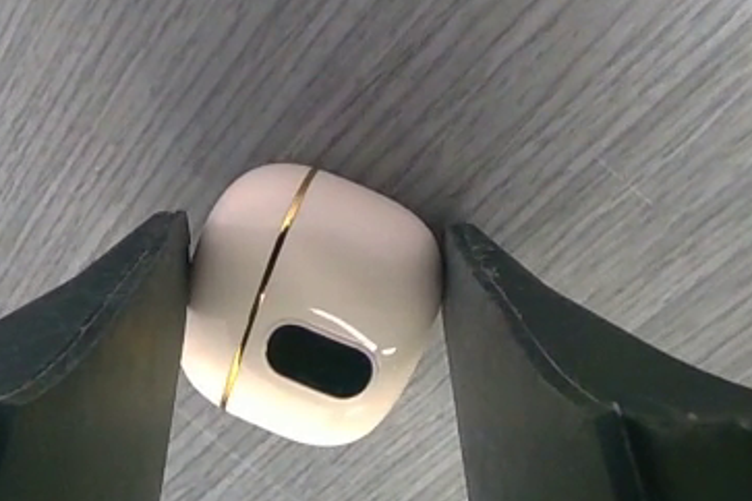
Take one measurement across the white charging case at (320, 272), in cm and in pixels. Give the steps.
Actual span ~ 4.8 cm
Opposite edges: (256, 422), (358, 185)
Span in the image = sqrt((358 - 256)**2 + (422 - 185)**2) = 258 px
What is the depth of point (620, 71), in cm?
13.1
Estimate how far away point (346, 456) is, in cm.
17.9
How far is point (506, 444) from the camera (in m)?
0.09
